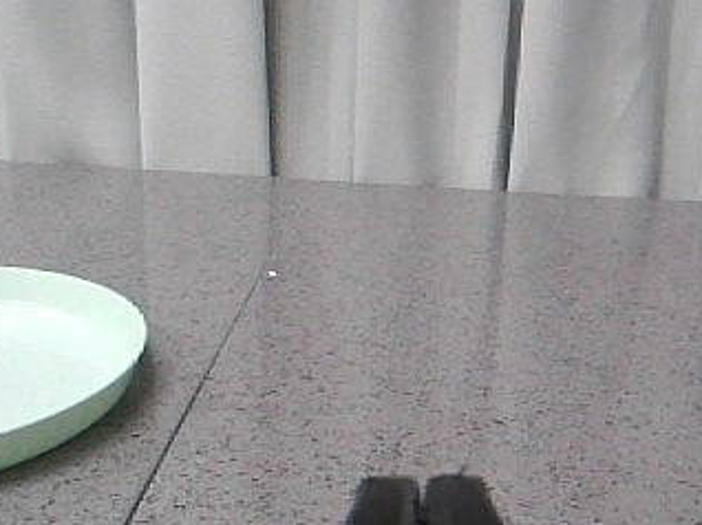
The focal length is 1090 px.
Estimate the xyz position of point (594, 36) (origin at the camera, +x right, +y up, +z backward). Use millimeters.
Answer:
(176, 163, -779)

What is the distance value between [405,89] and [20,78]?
0.886ft

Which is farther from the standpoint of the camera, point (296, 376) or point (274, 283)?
point (274, 283)

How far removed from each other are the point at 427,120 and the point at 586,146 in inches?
4.68

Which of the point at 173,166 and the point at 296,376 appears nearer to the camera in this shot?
the point at 296,376

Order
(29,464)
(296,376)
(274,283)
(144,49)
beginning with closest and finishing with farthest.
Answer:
(29,464) < (296,376) < (274,283) < (144,49)

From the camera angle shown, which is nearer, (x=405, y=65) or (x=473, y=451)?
(x=473, y=451)

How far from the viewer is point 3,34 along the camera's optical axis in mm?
779

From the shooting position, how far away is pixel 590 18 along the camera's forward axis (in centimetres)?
77.5

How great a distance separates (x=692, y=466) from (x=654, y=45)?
464mm

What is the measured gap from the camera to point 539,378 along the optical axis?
1.561ft

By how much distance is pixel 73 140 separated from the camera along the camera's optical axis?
31.70 inches

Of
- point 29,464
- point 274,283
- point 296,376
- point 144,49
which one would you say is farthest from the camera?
point 144,49

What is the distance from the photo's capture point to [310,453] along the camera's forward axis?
406mm

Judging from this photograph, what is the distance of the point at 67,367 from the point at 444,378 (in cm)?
16.1

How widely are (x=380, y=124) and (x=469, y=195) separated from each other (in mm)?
83

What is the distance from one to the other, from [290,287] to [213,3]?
26.0cm

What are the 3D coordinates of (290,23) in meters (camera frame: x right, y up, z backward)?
(-0.042, 0.169, -0.778)

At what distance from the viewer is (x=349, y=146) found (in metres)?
0.804

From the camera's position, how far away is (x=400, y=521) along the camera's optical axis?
10.1cm

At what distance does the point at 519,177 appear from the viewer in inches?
31.48

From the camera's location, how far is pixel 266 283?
59.8 cm

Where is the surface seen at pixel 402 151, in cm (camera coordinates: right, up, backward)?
(3.9, 8.2, -80.0)
